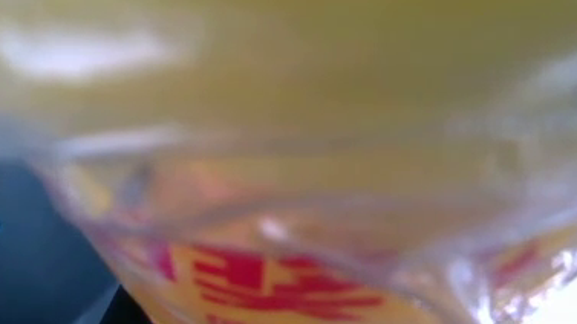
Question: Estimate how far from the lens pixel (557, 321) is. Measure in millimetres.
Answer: 415 millimetres.

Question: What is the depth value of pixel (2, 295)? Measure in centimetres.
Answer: I'd estimate 27.7 centimetres.

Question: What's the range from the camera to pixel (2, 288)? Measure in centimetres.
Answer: It's 28.0 centimetres away.

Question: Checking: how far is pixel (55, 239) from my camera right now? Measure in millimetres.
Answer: Estimated at 303 millimetres.

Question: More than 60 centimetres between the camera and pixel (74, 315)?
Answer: No.

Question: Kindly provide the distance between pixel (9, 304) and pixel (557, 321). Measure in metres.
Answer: It's about 0.410 metres.

